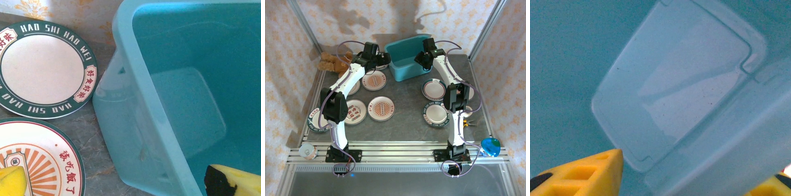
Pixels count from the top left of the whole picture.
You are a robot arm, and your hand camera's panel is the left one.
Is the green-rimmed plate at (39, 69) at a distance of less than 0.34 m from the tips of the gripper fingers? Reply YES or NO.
YES
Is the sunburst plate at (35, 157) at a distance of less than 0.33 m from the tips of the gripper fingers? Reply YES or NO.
YES
